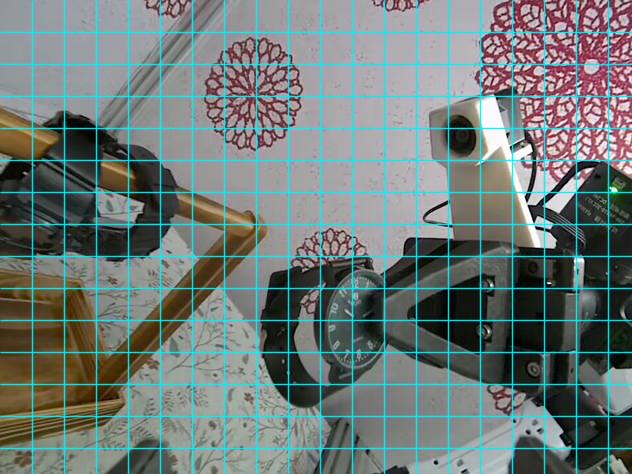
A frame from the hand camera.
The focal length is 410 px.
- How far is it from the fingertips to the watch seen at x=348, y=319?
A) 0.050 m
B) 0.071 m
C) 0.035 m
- B
